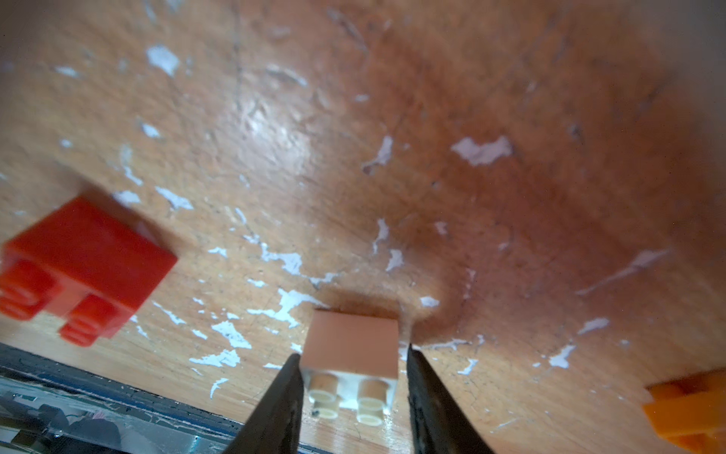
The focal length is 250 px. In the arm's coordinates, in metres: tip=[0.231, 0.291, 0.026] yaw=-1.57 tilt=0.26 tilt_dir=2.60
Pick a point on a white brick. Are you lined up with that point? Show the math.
White brick: pixel (351, 341)
Going straight down, the gripper lands at: (357, 366)
Error right in the picture ≈ -0.003 m
Error up in the picture ≈ 0.017 m
Picture right, in the arm's axes = (cos(yaw), sin(yaw)) = (cos(-1.57), sin(-1.57)) = (0.001, -1.000)
Picture up, in the arm's axes = (-sin(yaw), cos(yaw)) = (1.000, 0.001)
Move = error right × picture right + error up × picture up = -0.003 × (0.001, -1.000) + 0.017 × (1.000, 0.001) = (0.017, 0.003) m
Goal = tip + move = (0.231, 0.291) + (0.017, 0.003) = (0.248, 0.294) m
Distance to move = √(0.017² + 0.003²) = 0.017 m
Lined up (within 0.02 m)? 0.017 < 0.02, so yes
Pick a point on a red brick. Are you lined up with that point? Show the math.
Red brick: pixel (86, 260)
Going straight down, the gripper lands at: (357, 366)
Error right in the picture ≈ -0.076 m
Error up in the picture ≈ 0.047 m
Picture right, in the arm's axes = (cos(yaw), sin(yaw)) = (cos(-1.57), sin(-1.57)) = (0.001, -1.000)
Picture up, in the arm's axes = (-sin(yaw), cos(yaw)) = (1.000, 0.001)
Move = error right × picture right + error up × picture up = -0.076 × (0.001, -1.000) + 0.047 × (1.000, 0.001) = (0.047, 0.076) m
Goal = tip + move = (0.231, 0.291) + (0.047, 0.076) = (0.278, 0.367) m
Distance to move = √(0.047² + 0.076²) = 0.089 m
Lined up (within 0.02 m)? 0.089 ≥ 0.02, so no
